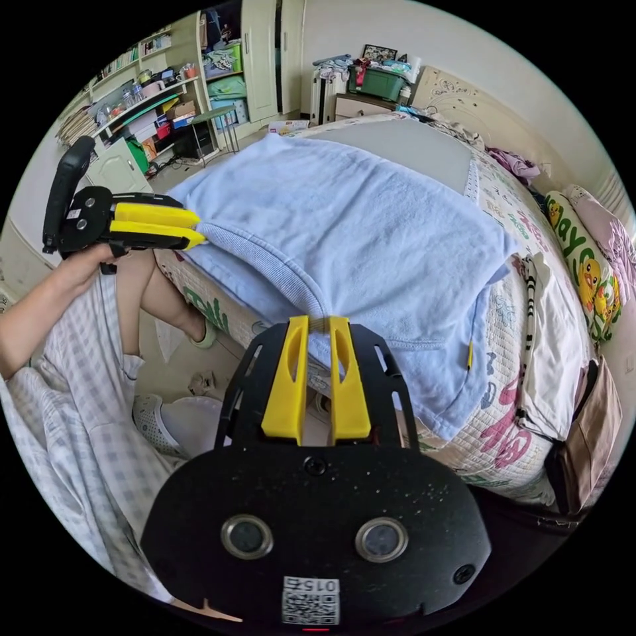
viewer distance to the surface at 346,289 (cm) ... 28.4
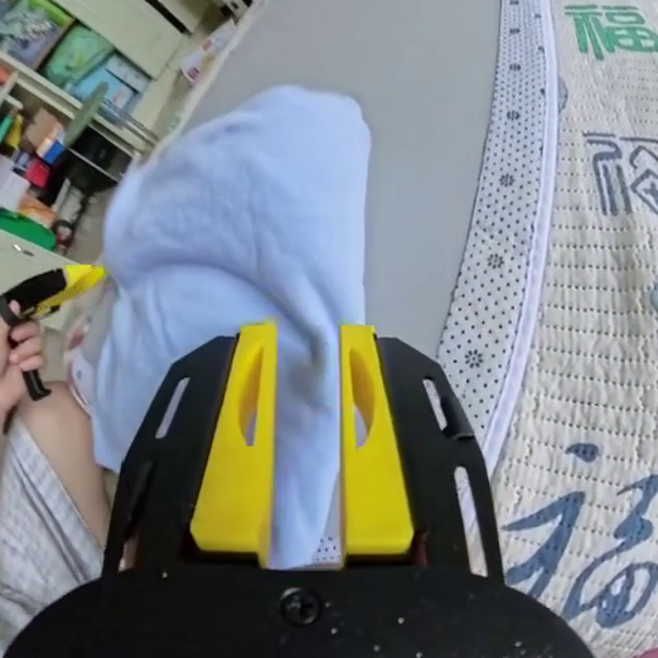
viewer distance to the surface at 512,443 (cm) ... 23.1
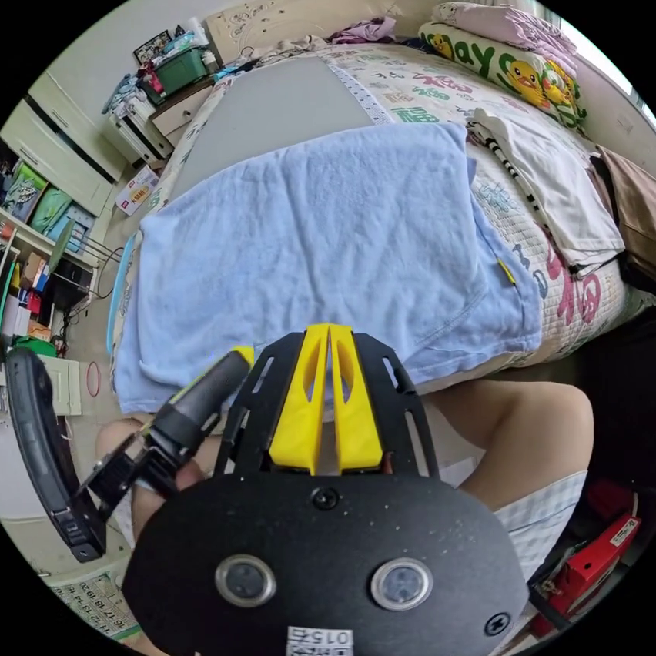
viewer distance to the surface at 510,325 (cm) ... 28.3
